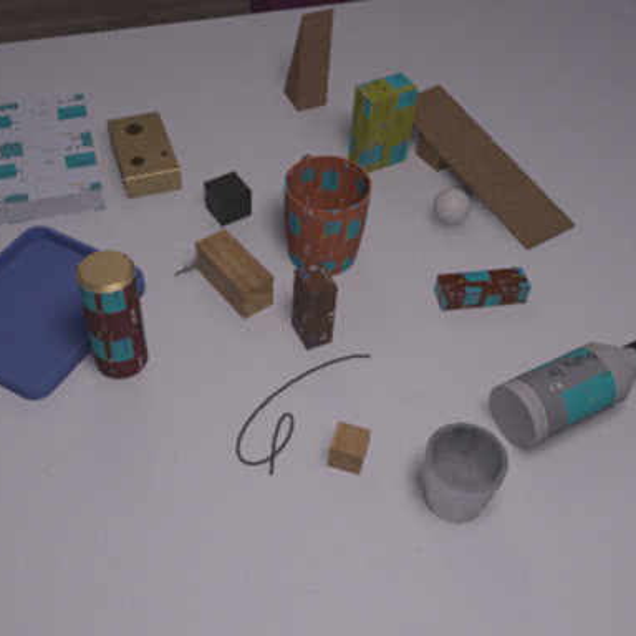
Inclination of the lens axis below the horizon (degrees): 49 deg
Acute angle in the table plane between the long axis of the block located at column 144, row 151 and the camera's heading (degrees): 23 deg
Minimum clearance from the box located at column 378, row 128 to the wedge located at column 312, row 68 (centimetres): 11.1 cm
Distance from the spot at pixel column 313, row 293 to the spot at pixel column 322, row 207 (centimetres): 19.0 cm
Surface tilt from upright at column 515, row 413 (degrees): 0 deg
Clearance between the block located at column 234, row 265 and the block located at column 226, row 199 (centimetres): 4.8 cm
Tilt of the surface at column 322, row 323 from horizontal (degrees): 90 deg
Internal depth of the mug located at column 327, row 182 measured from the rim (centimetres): 9.8 cm
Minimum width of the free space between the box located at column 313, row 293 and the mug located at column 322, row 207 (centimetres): 5.3 cm
